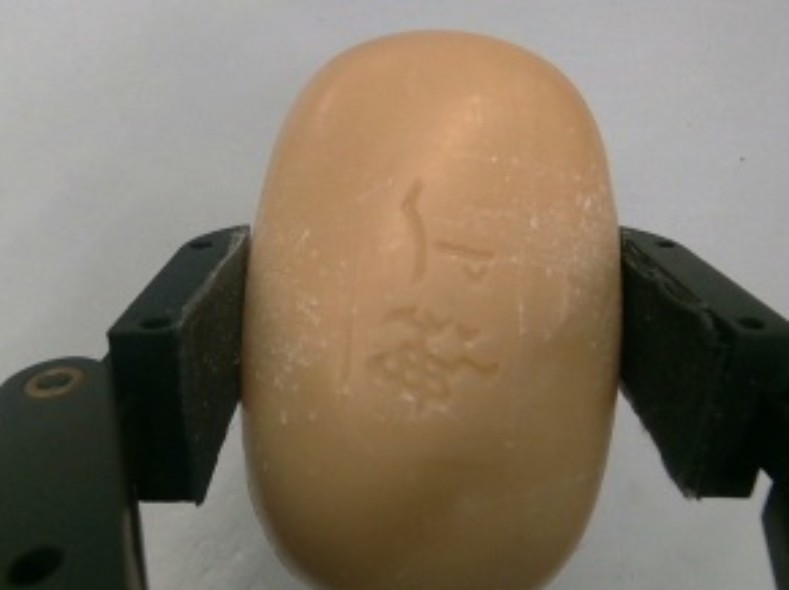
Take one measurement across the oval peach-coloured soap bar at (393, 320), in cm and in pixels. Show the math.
Actual span ≈ 5.5 cm
Edges: (246, 320), (618, 320)
Apparent span = 618 - 246 = 372 px
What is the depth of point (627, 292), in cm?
9.4
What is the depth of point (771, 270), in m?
0.18
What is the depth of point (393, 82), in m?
0.09
